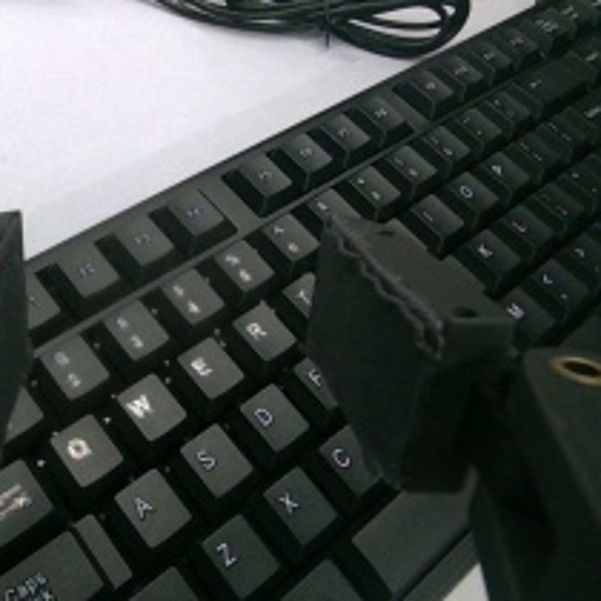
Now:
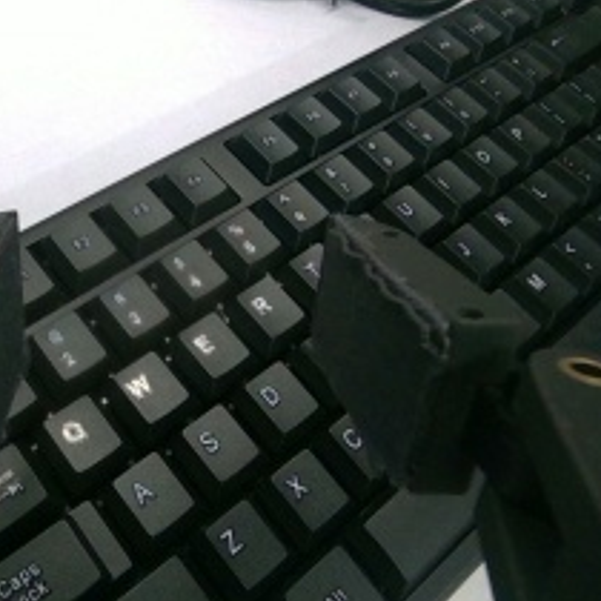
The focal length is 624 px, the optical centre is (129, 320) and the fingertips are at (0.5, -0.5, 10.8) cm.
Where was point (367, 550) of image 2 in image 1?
[355, 564]
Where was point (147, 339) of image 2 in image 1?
[148, 361]
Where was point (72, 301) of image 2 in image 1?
[78, 325]
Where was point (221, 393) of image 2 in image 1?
[218, 413]
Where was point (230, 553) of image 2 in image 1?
[225, 565]
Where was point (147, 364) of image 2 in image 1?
[147, 385]
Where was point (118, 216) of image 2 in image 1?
[121, 244]
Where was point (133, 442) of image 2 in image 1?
[133, 459]
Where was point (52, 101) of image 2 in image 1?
[59, 135]
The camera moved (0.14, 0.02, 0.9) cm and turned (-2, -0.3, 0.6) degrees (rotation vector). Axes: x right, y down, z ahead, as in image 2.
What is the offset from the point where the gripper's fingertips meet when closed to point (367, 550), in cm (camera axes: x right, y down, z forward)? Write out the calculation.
Same point in image 1: (355, 564)
Lens distortion: small
With the camera's turn undone = (355, 564) rotated by (2, 0.3, -0.6) degrees = (358, 537)
Shift in y = 537 − 550 = -13 px
Pixels from centre = 537 − 320 = 217 px
Depth = (focal length × move down − pixels from centre × move ahead) ÷ shift = (624 × 0.02 − 217 × 0.9) ÷ (-13) = (12.48 − 195.3) ÷ (-13) = -182.82 ÷ (-13) = 14.1 cm
Right of the camera = (x − centre x) × depth ÷ focal length = (367 − 129) × 14.1 ÷ 624 = 5.4 cm
Down from the camera = (y − centre y) × depth ÷ focal length = (550 − 320) × 14.1 ÷ 624 = 5.2 cm
Offset = (right, down, depth) − fingertips = (5.4, 5.2, 14.1) − (0.5, -0.5, 10.8) = (4.9, 5.7, 3.3) cm
Between the fingers? no
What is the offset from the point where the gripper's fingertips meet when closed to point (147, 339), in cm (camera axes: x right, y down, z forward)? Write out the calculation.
Same point in image 1: (148, 361)
Lens distortion: small
With the camera's turn undone = (148, 361) rotated by (2, 0.3, -0.6) degrees = (152, 339)
Shift in x = 152 − 147 = 5 px, too small to triangulate
Depth ≈ 14.8 cm
Right of the camera = (x − centre x) × depth ÷ focal length = (147 − 129) × 14.8 ÷ 624 = 0.4 cm
Down from the camera = (y − centre y) × depth ÷ focal length = (339 − 320) × 14.8 ÷ 624 = 0.5 cm
Offset = (right, down, depth) − fingertips = (0.4, 0.5, 14.8) − (0.5, -0.5, 10.8) = (-0.1, 1.0, 4.0) cm
Between the fingers? no
